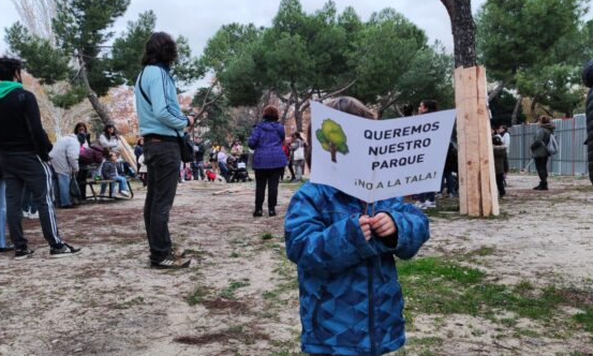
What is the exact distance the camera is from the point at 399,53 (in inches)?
1054

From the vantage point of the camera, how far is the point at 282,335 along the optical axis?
3.25 meters

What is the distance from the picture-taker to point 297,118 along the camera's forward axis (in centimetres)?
2832

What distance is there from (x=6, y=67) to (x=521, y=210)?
733 cm

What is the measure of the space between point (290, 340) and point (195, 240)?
343 cm

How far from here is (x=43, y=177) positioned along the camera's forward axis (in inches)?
209

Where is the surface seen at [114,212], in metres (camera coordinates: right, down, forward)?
(-3.28, 0.63, 9.32)

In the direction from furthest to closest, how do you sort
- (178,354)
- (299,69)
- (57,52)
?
1. (299,69)
2. (57,52)
3. (178,354)

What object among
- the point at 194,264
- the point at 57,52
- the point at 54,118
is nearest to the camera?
the point at 194,264

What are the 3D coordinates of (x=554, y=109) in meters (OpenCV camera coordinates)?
(16.84, -4.44, 34.07)

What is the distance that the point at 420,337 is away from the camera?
3.19 m

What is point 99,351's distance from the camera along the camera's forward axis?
3017 millimetres

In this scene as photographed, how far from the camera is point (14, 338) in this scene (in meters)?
3.21

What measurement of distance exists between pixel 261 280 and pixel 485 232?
3264mm

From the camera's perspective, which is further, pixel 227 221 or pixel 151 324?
pixel 227 221

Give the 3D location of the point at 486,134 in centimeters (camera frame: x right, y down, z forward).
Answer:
(267, -61, 735)

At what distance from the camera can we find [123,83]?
858 inches

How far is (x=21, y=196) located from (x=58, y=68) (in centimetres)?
1474

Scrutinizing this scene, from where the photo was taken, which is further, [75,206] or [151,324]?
[75,206]

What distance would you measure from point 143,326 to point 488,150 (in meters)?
5.60

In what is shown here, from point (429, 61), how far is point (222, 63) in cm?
1154

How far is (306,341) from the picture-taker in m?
1.84
